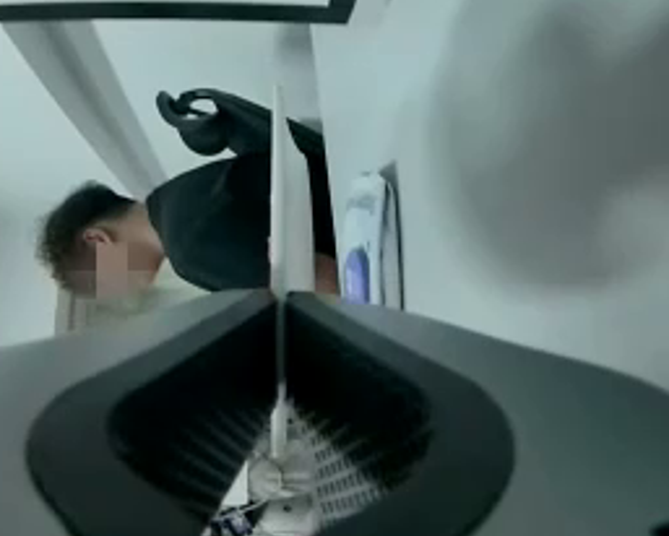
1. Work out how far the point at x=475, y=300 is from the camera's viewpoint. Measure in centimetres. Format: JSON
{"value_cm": 23.1}
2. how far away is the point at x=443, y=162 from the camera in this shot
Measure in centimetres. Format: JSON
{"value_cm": 24.2}
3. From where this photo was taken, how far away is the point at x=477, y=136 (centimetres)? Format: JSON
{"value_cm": 20.0}
